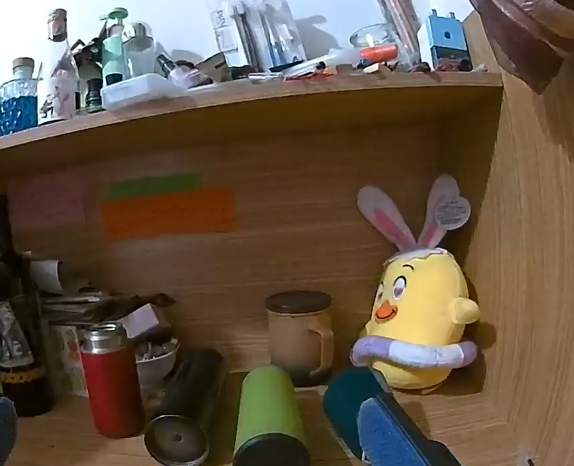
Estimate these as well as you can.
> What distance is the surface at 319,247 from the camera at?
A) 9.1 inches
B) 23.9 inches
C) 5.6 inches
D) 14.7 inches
B
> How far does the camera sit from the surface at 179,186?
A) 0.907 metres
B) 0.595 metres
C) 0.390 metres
B
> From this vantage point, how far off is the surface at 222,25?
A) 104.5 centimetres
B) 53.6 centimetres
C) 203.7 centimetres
B
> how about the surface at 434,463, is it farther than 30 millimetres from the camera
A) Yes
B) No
A
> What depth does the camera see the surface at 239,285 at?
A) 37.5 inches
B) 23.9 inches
B
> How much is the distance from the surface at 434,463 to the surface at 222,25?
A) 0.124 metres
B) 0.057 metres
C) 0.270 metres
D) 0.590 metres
D
